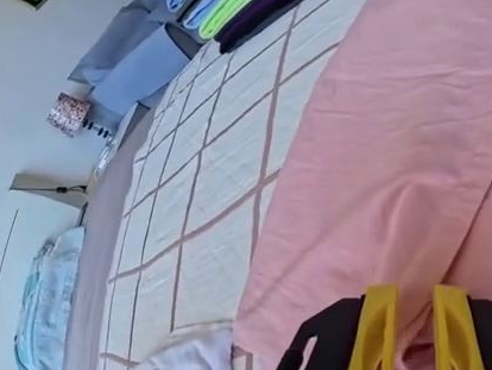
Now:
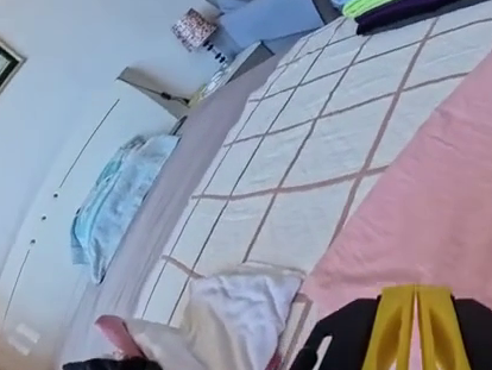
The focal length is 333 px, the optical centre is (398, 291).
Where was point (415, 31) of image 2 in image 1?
[278, 27]
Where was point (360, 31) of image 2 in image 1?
[224, 49]
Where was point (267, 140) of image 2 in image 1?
[161, 193]
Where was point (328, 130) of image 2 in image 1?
[215, 156]
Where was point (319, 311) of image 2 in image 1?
[261, 359]
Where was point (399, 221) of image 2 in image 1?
[315, 219]
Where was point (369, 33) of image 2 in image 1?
[233, 48]
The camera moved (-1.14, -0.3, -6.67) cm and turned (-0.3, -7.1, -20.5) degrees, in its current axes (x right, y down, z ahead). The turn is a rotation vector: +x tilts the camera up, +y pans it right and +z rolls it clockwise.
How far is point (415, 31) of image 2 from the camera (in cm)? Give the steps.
Same point in image 1: (278, 27)
Lens distortion: too large to triangulate
Depth ≈ 54.9 cm
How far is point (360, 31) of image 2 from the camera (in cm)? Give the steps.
Same point in image 1: (224, 49)
Lens distortion: too large to triangulate
Depth ≈ 64.3 cm
